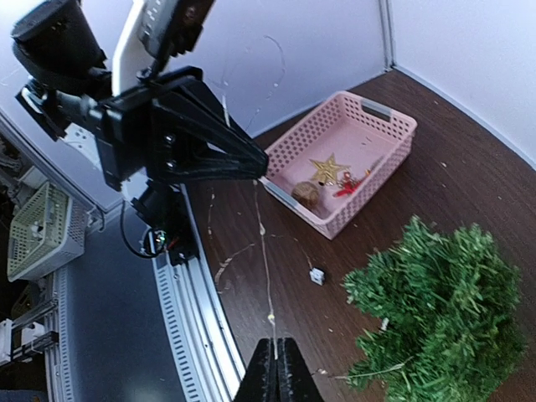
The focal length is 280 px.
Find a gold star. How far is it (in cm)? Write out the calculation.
Location: (328, 169)
Endpoints: (314, 174), (346, 165)
Size in pixels = sqrt((346 - 314)**2 + (174 - 165)**2) = 33 px
Real size ~ 7.0 cm
Depth = focal length * real size / size in pixels = 280 * 7.0 / 33 = 59.4 cm
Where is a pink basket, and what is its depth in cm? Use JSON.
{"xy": [367, 134], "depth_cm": 62.1}
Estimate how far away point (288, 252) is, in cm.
52.0
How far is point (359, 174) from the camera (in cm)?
56.5
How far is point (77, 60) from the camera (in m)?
0.159
